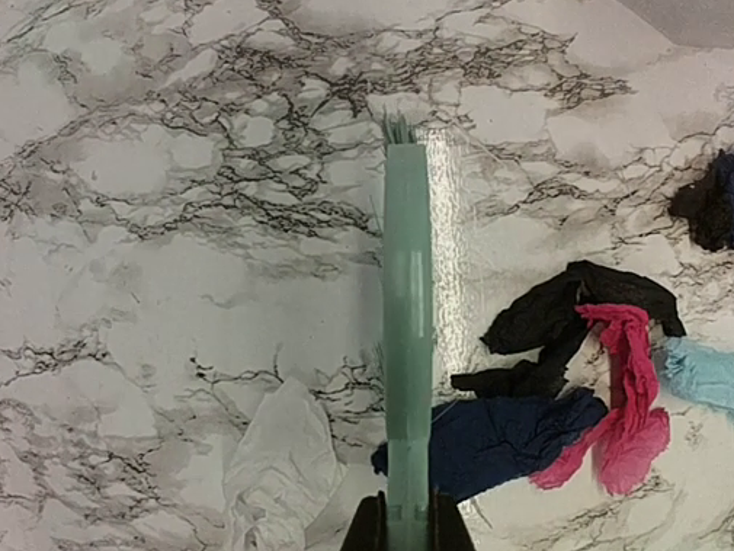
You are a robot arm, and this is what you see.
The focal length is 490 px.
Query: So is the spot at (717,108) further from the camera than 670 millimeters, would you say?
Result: no
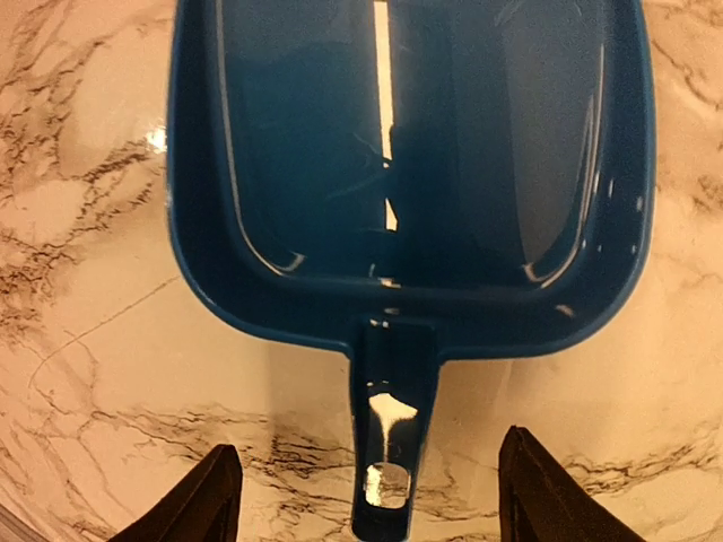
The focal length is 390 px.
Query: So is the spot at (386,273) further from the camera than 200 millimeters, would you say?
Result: no
